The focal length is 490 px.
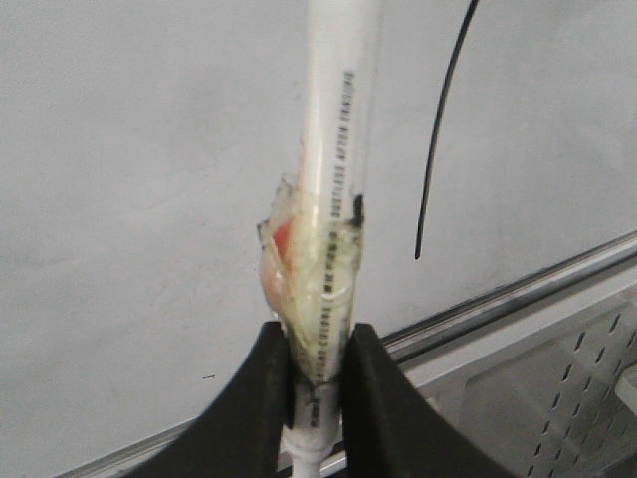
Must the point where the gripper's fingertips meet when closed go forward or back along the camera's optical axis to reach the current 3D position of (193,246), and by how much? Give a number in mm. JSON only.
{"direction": "forward", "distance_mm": 72}

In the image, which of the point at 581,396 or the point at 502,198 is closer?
the point at 502,198

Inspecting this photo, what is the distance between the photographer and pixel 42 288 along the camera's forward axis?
172mm

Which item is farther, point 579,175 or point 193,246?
point 579,175

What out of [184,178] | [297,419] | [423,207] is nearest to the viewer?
[297,419]

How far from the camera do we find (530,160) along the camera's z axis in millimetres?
247

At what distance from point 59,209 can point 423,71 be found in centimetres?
14.0

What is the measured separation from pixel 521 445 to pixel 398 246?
0.353 m

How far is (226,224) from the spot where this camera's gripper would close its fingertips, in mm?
87

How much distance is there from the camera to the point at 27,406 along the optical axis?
19.6cm

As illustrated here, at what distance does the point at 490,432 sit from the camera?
428 mm

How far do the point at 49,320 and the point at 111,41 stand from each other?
0.337 ft

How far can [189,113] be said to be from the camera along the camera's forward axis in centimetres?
16.2

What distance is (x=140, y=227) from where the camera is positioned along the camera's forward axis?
0.175m

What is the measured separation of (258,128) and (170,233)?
50 mm

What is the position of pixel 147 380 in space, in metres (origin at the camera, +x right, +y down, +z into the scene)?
(-0.074, 0.070, 0.215)

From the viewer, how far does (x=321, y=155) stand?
94 millimetres

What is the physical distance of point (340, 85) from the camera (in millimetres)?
89

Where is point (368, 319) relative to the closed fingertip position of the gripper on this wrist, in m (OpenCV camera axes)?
(0.027, 0.020, 0.143)

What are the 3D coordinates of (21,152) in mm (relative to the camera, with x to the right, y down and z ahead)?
(-88, -20, 147)

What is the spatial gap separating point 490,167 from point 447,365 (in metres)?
0.144

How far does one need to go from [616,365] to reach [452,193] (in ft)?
1.194

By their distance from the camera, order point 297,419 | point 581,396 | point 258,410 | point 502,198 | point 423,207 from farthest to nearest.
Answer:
point 581,396
point 502,198
point 423,207
point 297,419
point 258,410

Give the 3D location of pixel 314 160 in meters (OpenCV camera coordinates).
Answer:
(-0.001, -0.011, 0.095)

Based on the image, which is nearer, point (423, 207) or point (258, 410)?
point (258, 410)

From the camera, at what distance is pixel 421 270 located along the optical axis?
0.256 meters

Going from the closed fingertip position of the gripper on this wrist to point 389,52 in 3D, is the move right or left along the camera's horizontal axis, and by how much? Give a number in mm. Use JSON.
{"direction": "right", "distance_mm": 26}
